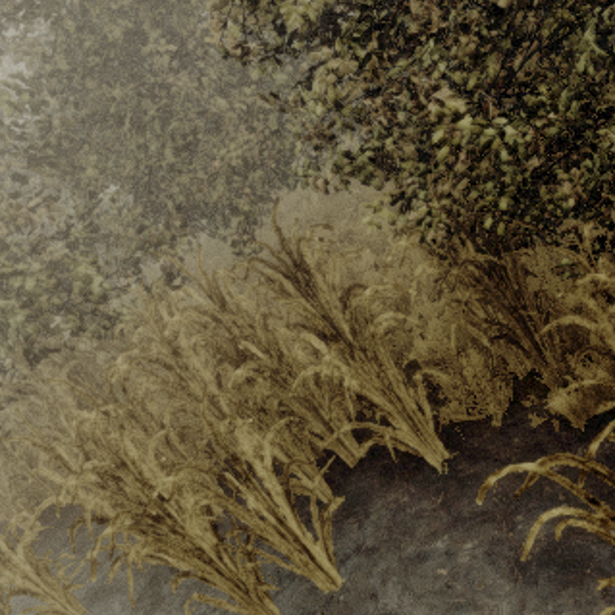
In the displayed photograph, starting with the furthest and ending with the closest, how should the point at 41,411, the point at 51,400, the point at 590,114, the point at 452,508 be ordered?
1. the point at 41,411
2. the point at 51,400
3. the point at 452,508
4. the point at 590,114

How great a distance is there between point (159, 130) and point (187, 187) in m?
0.97

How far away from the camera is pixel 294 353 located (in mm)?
4555

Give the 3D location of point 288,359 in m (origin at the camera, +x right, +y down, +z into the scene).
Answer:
(-0.14, 0.39, 4.74)

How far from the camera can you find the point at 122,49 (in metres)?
8.31

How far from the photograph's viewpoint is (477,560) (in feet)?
12.2

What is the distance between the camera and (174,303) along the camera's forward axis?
668 cm

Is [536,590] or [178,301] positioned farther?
[178,301]

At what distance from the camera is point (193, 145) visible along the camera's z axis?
872cm

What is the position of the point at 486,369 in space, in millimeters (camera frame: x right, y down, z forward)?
(1253, 424, 4260)

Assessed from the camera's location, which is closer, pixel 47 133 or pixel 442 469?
pixel 442 469

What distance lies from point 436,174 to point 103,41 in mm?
5564

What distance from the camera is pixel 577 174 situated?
3.21m

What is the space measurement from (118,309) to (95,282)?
115 cm

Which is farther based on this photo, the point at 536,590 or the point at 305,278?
the point at 305,278

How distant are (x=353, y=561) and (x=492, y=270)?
2.21 meters

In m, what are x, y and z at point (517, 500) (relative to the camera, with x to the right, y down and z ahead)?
(1.33, 1.21, 3.86)

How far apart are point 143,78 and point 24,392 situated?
14.7 feet

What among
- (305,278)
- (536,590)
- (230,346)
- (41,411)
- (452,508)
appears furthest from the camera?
(41,411)

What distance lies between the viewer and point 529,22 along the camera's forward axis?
3.26 m

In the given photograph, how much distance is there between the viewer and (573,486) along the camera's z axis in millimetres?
1966

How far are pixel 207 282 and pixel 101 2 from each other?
4.26 m

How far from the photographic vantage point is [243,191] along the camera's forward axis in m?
8.71
